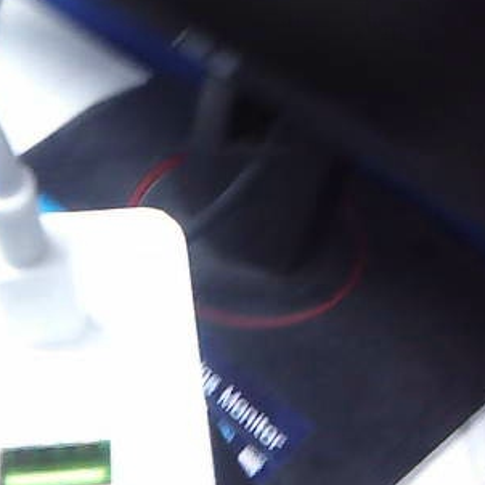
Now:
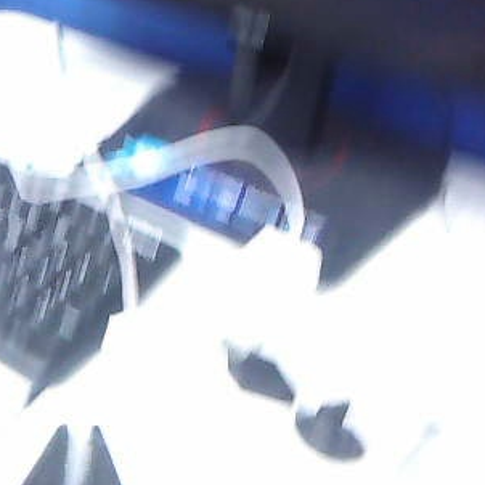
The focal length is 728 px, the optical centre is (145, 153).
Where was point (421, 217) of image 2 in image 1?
[455, 445]
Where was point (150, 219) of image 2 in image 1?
out of view
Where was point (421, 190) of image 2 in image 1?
[465, 389]
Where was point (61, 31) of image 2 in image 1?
out of view
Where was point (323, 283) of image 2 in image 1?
out of view
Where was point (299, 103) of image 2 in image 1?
[283, 203]
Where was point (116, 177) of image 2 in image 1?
out of view
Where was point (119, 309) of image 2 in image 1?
out of view
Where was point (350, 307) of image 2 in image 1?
out of view
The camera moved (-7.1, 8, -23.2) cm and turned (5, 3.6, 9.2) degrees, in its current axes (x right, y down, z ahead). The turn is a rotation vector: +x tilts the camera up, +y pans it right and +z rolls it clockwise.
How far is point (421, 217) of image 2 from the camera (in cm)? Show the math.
Same point in image 1: (455, 445)
Lens distortion: small
Corrected for the turn = (455, 445) rotated by (-5, -3.6, -9.2) degrees = (460, 461)
Disparity in y = 461 - 217 = 244 px
Pixels from centre = 461 - 153 = 308 px
Depth = (focal length * move down - pixels from centre * move ahead) / disparity = (728 * 8 - 308 * (-23.2)) / 244 = (5824 - (-7145.6)) / 244 = 12969.6 / 244 = 53.2 cm
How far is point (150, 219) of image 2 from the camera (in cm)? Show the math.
Same point in image 1: out of view, so can't triangulate
Estimated depth ≈ 53.1 cm
